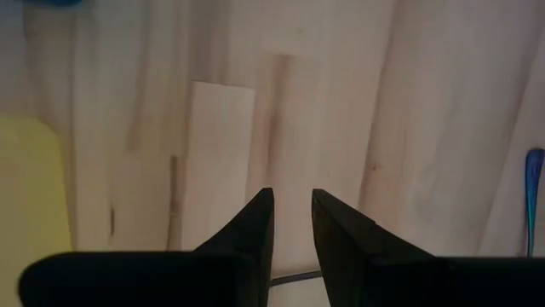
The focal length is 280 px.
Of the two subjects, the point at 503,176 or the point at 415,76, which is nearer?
the point at 415,76

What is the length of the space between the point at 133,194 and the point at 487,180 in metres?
0.294

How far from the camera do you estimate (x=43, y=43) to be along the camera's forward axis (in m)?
0.160

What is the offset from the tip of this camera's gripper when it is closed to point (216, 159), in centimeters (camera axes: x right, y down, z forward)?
(-5.1, -1.6, 8.4)

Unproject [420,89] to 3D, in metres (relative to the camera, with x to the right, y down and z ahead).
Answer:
(0.114, -0.052, 0.214)

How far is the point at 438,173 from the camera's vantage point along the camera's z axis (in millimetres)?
234

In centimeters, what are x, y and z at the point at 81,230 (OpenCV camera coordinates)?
(-13.1, 5.0, 18.5)

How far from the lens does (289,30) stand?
18.6 cm

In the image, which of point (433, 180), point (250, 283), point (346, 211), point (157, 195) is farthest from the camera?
point (433, 180)

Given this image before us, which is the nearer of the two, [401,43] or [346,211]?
[346,211]

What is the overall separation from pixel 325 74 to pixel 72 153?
17.6 cm

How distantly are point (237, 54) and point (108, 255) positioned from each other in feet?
0.551

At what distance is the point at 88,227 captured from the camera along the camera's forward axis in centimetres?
18.5

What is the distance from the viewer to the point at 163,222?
0.195 m

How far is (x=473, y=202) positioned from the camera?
248mm

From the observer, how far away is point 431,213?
0.241m

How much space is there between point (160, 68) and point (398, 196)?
0.676 ft

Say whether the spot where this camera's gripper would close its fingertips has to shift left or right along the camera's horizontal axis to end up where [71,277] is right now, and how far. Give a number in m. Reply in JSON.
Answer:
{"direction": "left", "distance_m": 0.036}

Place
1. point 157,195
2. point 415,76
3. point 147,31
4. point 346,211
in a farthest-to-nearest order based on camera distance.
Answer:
point 415,76 > point 157,195 > point 147,31 > point 346,211

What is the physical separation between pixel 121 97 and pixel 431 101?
22.7 cm

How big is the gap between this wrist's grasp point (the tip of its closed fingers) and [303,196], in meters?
0.105

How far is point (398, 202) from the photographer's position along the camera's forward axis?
0.231 meters

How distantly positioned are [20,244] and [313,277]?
21.0 cm

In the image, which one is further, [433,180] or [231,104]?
[433,180]

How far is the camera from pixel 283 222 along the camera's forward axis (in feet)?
0.701

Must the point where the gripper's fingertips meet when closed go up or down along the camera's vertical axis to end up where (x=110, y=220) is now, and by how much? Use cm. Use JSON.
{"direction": "down", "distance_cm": 2.5}

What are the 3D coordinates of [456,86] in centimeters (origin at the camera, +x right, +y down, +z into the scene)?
(14.7, -5.6, 22.0)
